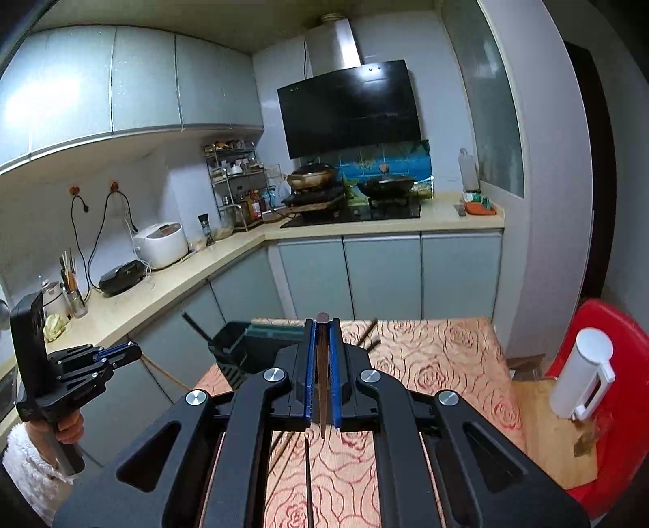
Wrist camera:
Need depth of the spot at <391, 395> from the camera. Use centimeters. 7cm
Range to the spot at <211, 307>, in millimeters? 977mm
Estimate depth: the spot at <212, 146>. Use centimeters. 130cm
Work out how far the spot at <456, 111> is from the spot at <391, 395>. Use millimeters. 1646mm
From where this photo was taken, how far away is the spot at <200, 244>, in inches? 50in
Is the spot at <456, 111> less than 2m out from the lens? yes
